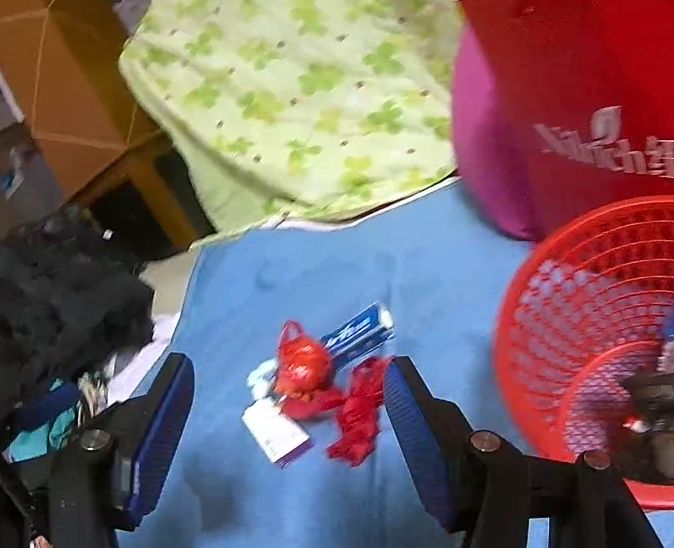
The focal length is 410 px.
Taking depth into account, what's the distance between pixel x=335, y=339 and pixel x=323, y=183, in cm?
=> Somewhere around 62.1 cm.
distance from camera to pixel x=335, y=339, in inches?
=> 19.6 in or so.
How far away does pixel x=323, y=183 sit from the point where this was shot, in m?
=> Pixel x=323, y=183 sits about 1.032 m away.
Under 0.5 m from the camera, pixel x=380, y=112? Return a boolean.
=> false
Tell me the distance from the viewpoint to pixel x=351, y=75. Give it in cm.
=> Roughly 101.7 cm from the viewpoint.
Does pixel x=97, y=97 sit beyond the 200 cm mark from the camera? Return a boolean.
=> false
